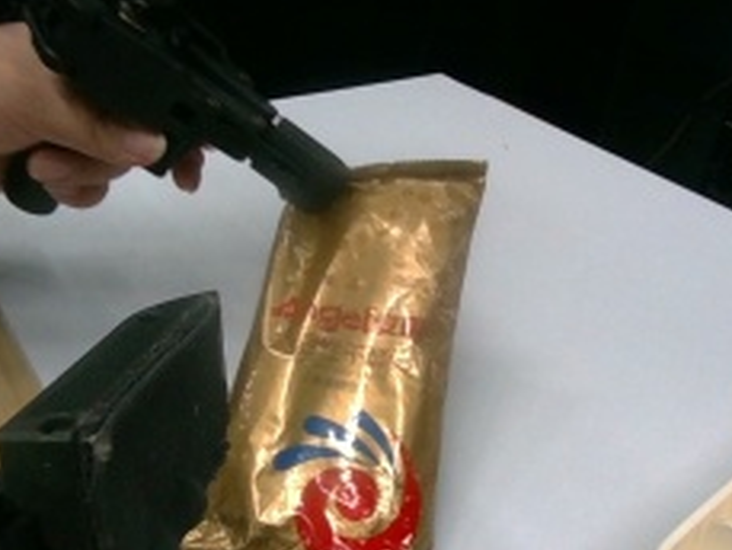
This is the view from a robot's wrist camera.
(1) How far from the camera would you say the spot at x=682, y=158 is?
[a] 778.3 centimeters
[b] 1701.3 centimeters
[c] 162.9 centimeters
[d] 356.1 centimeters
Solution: [c] 162.9 centimeters
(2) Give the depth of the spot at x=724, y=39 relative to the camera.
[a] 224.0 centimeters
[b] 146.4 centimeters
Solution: [b] 146.4 centimeters
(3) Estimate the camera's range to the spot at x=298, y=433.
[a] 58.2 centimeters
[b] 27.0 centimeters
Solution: [b] 27.0 centimeters
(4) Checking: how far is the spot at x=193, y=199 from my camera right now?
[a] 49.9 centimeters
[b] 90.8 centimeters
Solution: [a] 49.9 centimeters
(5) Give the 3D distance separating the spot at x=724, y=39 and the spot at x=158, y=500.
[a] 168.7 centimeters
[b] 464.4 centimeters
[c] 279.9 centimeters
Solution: [a] 168.7 centimeters
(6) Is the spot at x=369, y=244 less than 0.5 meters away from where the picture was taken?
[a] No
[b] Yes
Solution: [b] Yes
